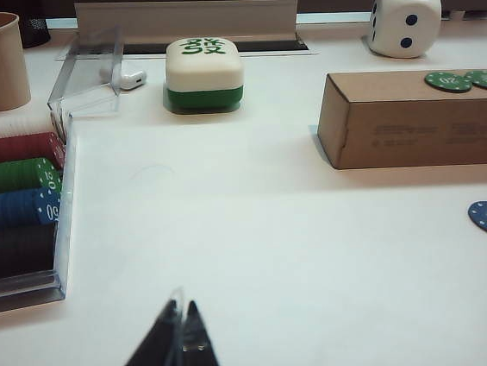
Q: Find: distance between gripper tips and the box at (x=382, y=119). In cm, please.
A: The gap is 29.0 centimeters.
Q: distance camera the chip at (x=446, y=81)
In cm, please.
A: Somewhere near 34.9 centimeters.
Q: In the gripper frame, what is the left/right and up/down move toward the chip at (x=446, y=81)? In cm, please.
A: Move 20.9 centimeters to the right and 2.9 centimeters down.
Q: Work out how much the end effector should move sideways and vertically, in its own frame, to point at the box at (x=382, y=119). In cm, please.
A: In the gripper's own frame, pointing the fingers straight at the box at (x=382, y=119) calls for a shift of 14.6 centimeters to the right and 5.2 centimeters down.
